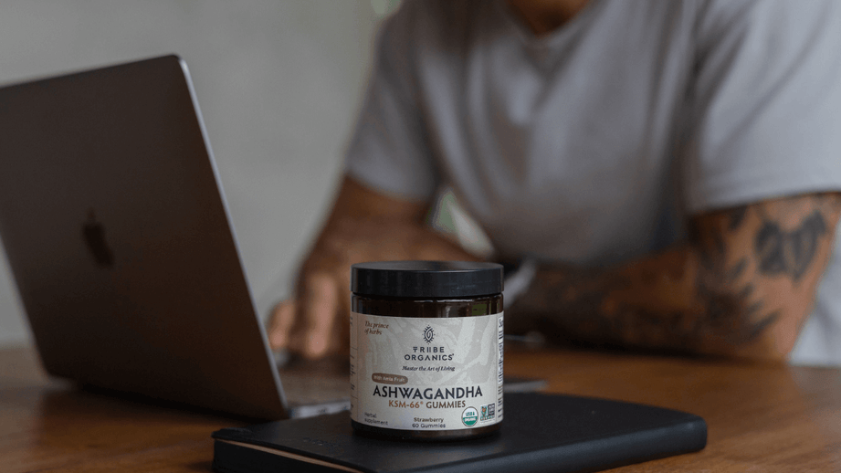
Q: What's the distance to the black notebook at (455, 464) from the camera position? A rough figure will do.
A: Looks like 60 centimetres.
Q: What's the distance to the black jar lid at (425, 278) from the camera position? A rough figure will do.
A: Looks like 63 centimetres.
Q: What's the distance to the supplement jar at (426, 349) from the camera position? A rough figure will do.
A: Looks like 63 centimetres.
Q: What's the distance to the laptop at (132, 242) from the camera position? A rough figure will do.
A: Looks like 79 centimetres.
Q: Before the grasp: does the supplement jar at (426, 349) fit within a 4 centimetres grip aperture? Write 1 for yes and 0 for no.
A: 0
